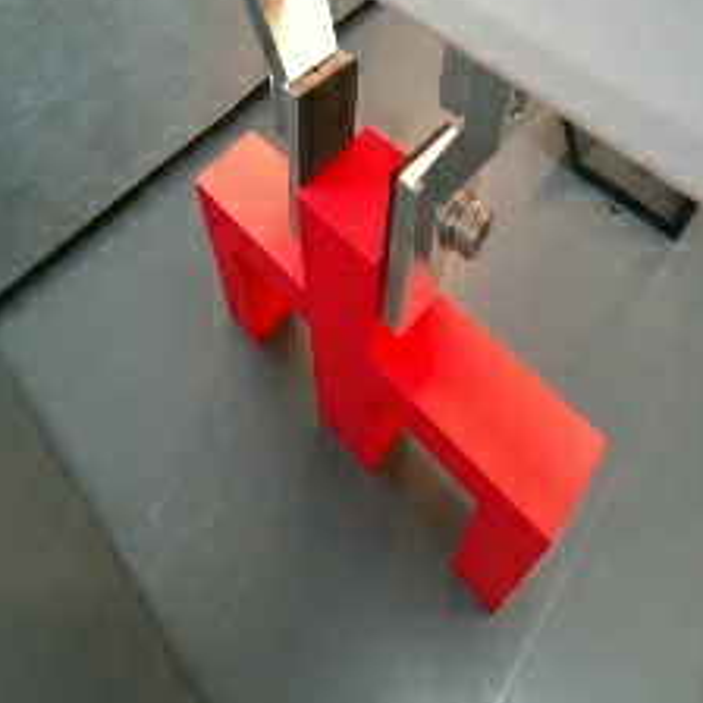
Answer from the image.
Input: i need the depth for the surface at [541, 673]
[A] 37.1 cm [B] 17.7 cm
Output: B
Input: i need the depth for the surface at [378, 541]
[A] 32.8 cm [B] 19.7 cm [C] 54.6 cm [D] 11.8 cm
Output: B
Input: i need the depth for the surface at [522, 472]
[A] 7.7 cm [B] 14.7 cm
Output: B
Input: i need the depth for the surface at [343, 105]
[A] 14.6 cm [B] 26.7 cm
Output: A
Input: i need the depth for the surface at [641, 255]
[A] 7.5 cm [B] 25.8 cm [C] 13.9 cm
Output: B
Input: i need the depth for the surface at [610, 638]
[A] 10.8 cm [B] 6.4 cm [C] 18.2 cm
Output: C
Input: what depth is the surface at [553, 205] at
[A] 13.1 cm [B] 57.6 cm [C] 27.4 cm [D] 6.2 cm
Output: C
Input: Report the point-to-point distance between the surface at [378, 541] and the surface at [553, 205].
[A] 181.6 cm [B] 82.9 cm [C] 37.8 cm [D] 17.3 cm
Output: D
